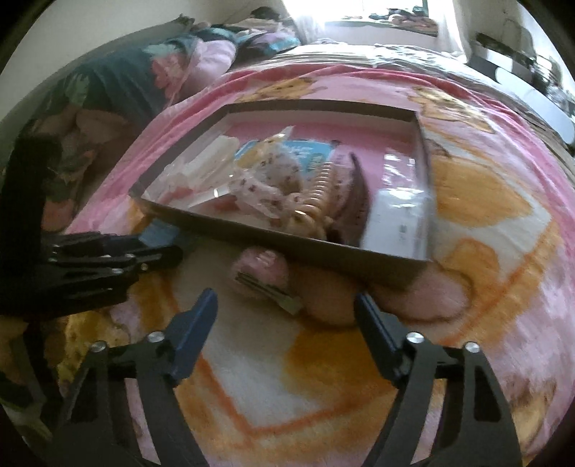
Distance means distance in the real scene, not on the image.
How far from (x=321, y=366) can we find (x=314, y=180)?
0.132 m

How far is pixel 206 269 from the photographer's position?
0.172 metres

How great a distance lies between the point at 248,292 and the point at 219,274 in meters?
0.040

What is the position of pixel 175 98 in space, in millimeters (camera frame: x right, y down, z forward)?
(-302, -381, 466)

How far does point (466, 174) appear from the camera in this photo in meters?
0.185

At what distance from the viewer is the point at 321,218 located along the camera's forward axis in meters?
0.137

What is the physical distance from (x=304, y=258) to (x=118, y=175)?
1.449ft

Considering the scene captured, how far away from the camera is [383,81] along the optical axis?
1.277ft

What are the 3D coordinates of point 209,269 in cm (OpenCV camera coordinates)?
(-6.2, 2.7, 17.1)

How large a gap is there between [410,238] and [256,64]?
108.0cm

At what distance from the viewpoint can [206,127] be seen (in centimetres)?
30.0

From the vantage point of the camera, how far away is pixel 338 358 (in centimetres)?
11.6

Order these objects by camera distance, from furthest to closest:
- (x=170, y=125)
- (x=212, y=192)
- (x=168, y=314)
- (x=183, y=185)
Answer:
(x=170, y=125) > (x=183, y=185) > (x=212, y=192) > (x=168, y=314)

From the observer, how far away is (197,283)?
165 millimetres

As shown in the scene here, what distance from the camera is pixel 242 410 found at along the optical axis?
100 millimetres

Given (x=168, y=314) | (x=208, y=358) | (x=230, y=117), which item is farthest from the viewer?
(x=230, y=117)

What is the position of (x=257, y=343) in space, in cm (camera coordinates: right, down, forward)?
(-1.8, 6.9, 12.9)

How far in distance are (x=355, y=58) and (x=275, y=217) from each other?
0.901 meters

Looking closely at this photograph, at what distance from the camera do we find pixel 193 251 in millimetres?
187

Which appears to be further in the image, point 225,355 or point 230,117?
point 230,117

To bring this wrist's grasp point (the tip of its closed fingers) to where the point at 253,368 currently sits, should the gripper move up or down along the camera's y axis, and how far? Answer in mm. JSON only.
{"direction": "down", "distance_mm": 46}

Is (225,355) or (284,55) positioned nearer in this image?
(225,355)

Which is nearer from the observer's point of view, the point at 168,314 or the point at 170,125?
the point at 168,314

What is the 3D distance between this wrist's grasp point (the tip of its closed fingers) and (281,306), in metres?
0.012

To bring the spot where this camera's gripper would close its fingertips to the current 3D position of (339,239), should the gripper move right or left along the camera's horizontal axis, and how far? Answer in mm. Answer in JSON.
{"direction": "right", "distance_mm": 33}

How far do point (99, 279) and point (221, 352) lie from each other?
9.0 centimetres

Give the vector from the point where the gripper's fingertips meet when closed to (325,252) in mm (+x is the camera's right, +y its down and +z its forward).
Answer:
(23, -27, 1)
